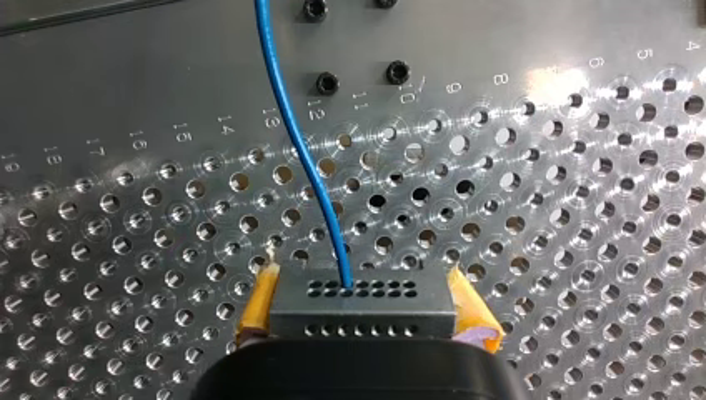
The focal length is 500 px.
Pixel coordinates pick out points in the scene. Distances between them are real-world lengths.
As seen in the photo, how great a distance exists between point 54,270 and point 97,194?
0.044 metres

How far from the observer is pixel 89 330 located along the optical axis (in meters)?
0.244

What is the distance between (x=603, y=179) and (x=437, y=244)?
0.078 m

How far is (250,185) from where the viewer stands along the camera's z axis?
22.7 centimetres

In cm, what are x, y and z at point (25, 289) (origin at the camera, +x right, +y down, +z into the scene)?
(-15.7, 3.6, 24.0)

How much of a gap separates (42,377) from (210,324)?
9.1 cm

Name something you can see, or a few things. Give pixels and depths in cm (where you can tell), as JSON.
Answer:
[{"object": "perforated metal desk", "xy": [540, 207], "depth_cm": 22.6}, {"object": "thin blue cable", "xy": [303, 159]}]

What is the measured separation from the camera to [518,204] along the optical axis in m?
0.226

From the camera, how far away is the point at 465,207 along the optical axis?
8.95 inches

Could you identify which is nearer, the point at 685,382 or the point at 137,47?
the point at 137,47

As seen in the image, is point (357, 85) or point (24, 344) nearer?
point (357, 85)

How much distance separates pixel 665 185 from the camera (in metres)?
0.223

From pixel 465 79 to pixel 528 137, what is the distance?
0.124ft

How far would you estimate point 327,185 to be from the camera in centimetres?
22.6

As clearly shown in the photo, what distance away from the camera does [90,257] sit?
0.236 metres

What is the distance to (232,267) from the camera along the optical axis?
23.6 centimetres

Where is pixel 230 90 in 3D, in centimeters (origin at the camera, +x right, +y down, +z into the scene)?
(-5.4, -5.3, 21.7)
